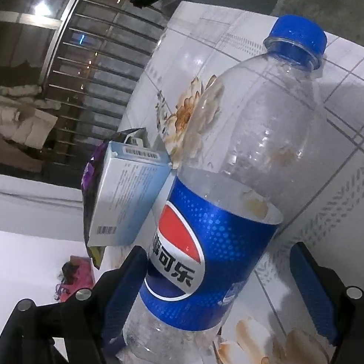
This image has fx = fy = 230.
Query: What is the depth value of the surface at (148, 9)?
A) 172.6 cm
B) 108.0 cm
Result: A
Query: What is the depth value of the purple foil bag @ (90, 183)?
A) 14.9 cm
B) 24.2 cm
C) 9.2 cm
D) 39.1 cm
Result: B
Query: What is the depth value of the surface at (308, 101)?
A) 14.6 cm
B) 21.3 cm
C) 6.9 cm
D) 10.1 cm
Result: D
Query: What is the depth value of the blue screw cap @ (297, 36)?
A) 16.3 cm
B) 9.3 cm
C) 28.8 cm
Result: B
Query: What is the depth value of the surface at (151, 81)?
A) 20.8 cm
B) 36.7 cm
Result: B
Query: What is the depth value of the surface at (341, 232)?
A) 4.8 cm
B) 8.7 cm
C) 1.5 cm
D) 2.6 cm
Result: B
